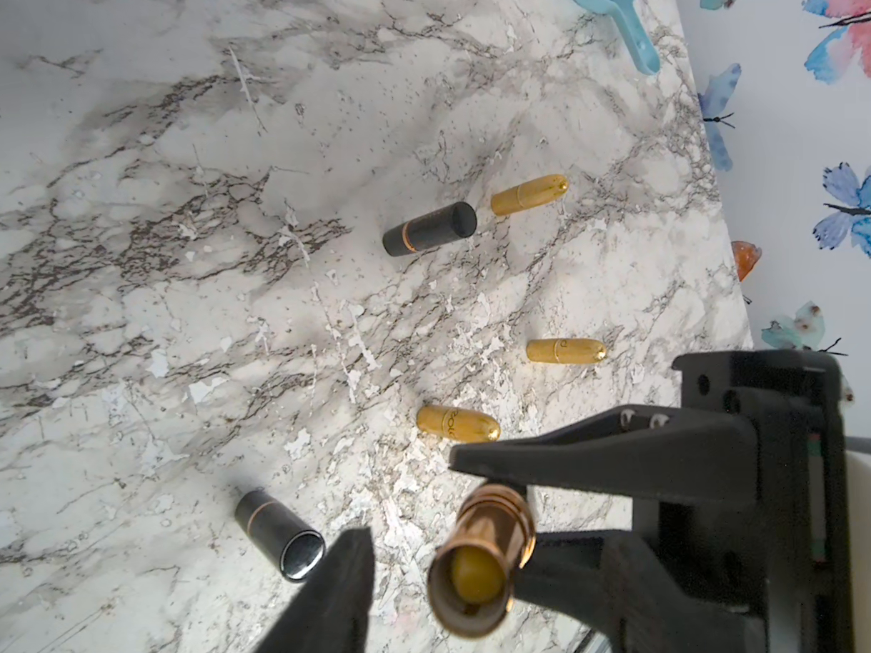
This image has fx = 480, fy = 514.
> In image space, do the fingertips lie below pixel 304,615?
no
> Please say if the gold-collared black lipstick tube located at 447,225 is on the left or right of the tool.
left
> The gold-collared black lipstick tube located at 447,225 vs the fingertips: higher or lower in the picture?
higher
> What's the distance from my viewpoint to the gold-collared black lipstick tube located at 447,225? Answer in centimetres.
27.4
